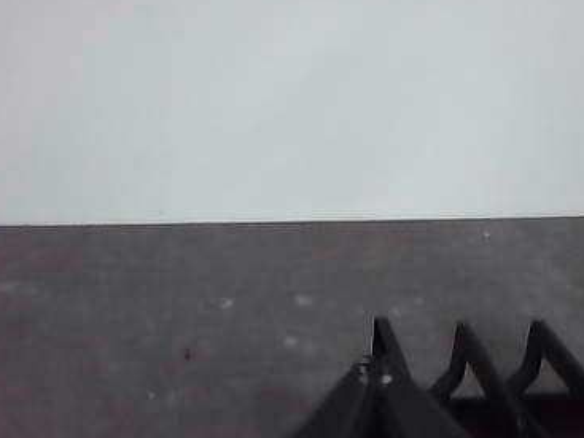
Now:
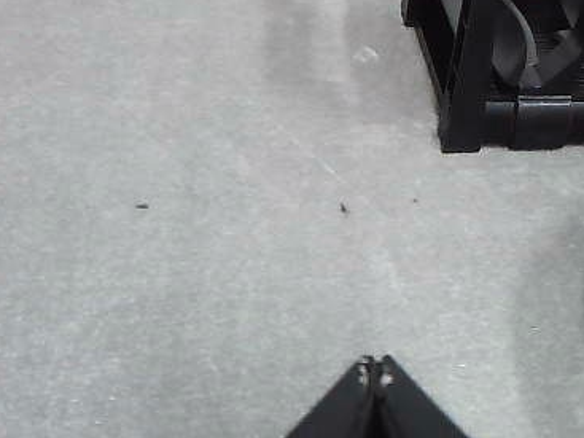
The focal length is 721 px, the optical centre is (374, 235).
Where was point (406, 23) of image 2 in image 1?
hidden
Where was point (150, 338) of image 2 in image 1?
out of view
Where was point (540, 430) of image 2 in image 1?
out of view
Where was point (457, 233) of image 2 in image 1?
out of view
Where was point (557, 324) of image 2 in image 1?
out of view
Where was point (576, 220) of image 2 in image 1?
out of view
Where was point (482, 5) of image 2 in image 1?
out of view
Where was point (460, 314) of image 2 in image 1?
out of view
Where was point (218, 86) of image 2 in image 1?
out of view
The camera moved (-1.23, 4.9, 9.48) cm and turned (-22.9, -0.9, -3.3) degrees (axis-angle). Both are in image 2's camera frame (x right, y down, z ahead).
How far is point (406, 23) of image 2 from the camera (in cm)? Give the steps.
Match in image 1: hidden, so can't triangulate
Estimated depth ≈ 37.6 cm
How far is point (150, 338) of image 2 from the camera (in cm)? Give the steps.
Match in image 1: out of view, so can't triangulate
Estimated depth ≈ 22.4 cm
